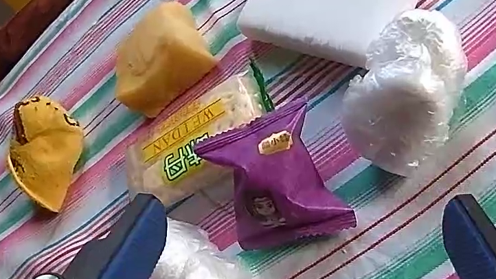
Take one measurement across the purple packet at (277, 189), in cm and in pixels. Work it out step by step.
Real size ≈ 5.8 cm
Edge pixels: (248, 123), (299, 239)
Size in pixels = √((299 − 248)² + (239 − 123)²) = 127 px
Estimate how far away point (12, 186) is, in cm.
31.2
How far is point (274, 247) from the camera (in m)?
0.19
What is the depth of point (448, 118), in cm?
16.9
